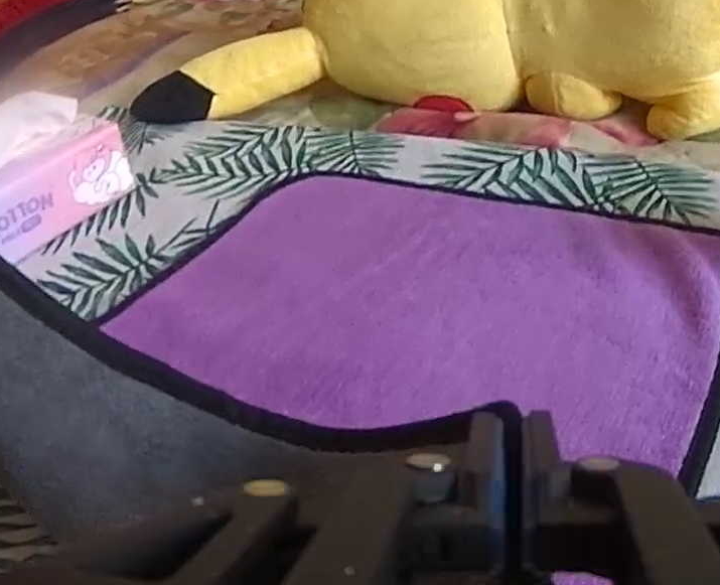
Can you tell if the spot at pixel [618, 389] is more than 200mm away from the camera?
yes
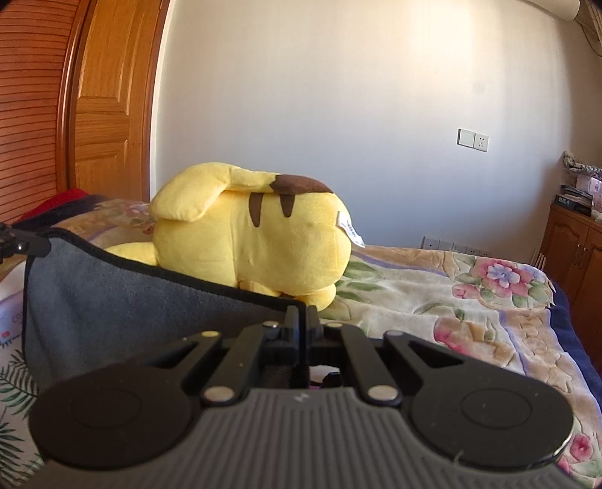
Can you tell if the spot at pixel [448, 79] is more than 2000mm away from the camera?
no
